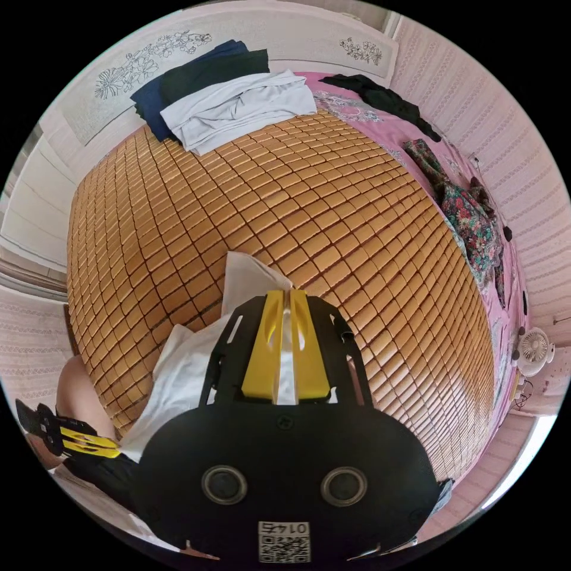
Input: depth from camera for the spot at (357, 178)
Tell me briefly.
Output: Maybe 23.9 centimetres.
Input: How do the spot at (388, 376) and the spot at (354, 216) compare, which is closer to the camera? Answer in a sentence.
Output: The spot at (388, 376) is closer.
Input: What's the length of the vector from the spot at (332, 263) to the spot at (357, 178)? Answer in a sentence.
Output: That's roughly 17.8 centimetres.
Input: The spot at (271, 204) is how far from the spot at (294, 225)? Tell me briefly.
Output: Approximately 4.6 centimetres.
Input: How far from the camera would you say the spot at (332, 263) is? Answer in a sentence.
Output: The spot at (332, 263) sits about 20.7 centimetres away.
